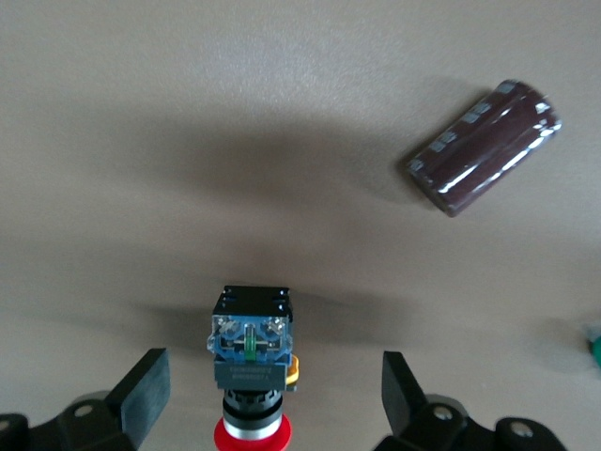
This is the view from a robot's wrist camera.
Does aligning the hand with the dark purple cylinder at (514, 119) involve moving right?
yes

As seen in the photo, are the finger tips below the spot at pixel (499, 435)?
No.

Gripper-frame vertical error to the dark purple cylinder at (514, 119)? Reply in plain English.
To line the gripper up with the dark purple cylinder at (514, 119) in its own frame, it must move 10.3 cm up.

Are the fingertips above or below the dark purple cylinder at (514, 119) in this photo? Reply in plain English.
In the photo, the fingertips are below the dark purple cylinder at (514, 119).

